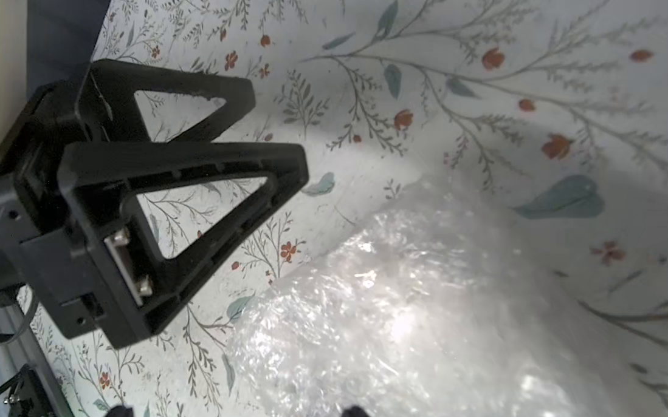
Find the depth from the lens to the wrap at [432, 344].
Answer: 19.1 centimeters
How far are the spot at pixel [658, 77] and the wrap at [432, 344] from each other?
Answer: 14.5 centimeters
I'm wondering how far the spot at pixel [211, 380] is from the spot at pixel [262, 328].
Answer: 10.5 centimeters
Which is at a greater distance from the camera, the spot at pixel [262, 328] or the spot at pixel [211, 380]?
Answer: the spot at pixel [211, 380]
